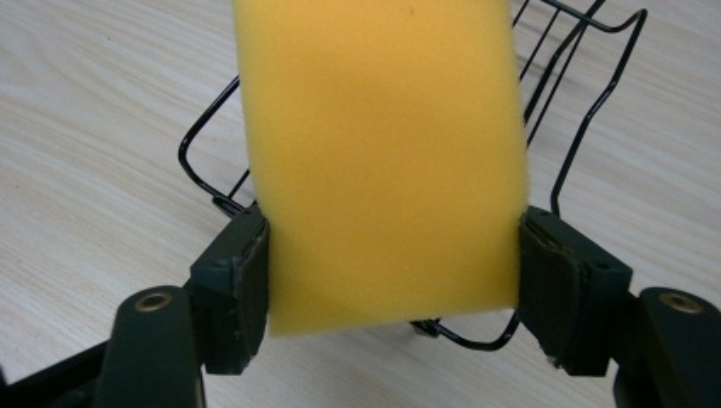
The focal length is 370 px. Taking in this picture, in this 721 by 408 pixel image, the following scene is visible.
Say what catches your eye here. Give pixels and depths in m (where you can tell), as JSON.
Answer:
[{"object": "black wire basket", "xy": [587, 102]}, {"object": "yellow sponge", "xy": [383, 160], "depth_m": 0.088}]

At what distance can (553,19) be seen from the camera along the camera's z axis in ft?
0.803

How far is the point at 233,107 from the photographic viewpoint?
0.222 m

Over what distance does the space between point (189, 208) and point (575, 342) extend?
0.189 m

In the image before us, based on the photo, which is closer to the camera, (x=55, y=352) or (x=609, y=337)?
(x=609, y=337)

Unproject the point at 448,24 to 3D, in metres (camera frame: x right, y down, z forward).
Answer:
(0.021, -0.042, 0.087)

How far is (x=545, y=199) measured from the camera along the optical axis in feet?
0.685

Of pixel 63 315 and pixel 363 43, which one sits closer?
pixel 363 43

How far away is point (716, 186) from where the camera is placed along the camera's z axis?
0.704 ft

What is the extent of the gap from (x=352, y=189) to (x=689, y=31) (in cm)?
30.0

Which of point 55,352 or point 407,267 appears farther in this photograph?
point 55,352

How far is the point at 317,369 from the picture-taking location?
17.5cm

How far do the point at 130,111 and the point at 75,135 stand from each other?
33 mm

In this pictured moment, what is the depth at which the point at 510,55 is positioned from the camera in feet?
0.302

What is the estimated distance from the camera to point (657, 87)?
0.236m

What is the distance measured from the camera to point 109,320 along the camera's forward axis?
18.1cm

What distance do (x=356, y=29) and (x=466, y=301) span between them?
0.071 m

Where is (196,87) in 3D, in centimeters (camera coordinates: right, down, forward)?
(-10.1, -7.1, 22.7)
